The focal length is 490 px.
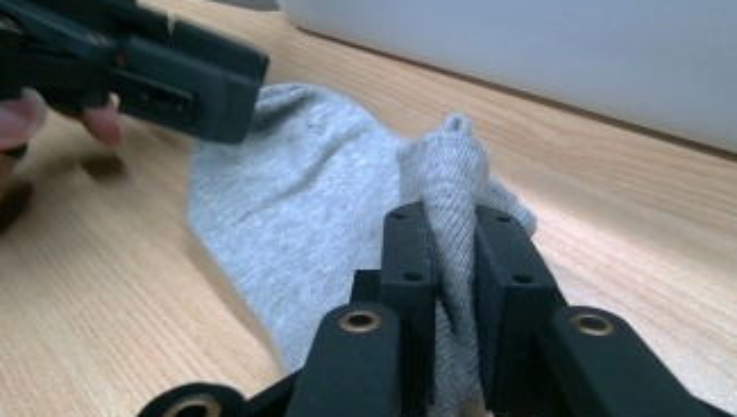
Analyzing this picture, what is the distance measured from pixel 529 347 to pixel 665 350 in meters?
0.07

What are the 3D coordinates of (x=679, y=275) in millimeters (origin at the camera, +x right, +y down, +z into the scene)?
(86, 18, 128)

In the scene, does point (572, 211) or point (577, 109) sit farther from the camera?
point (577, 109)

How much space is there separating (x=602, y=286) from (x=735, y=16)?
0.257 ft

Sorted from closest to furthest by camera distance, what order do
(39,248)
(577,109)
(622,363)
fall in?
(622,363) → (577,109) → (39,248)

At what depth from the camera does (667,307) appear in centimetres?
12.3

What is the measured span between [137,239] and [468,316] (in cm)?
14.8

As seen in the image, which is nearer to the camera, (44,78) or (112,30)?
(44,78)

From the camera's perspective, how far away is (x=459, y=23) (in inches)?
7.49

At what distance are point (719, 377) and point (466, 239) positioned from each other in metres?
0.07

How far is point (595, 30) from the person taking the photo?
0.499ft

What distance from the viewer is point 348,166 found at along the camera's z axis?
183 mm

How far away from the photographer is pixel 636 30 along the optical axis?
143mm

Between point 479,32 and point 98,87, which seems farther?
point 479,32

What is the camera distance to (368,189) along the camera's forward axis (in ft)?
0.56

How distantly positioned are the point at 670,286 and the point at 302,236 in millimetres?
112

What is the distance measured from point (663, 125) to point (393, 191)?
9.2cm

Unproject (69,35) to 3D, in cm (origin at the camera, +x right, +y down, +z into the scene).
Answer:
(-8.4, -4.9, 14.7)

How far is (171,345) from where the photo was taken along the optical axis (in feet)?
0.51

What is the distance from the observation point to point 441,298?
9.2 centimetres

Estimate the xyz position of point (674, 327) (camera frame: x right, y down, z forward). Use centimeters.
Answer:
(7.9, 3.1, 11.9)

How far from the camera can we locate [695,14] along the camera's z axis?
0.13m

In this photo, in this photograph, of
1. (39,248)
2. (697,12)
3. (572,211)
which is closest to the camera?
(697,12)
